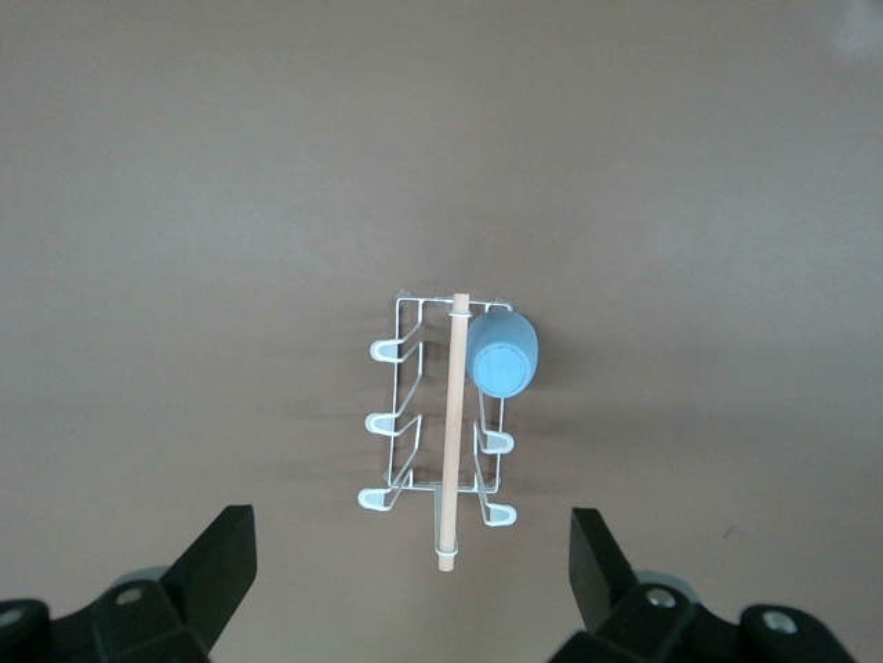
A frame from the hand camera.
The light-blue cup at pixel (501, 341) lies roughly 327 millimeters from the fingertips.
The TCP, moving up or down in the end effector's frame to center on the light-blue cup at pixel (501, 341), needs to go 30 millimeters up.
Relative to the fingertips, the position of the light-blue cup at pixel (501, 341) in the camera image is higher.
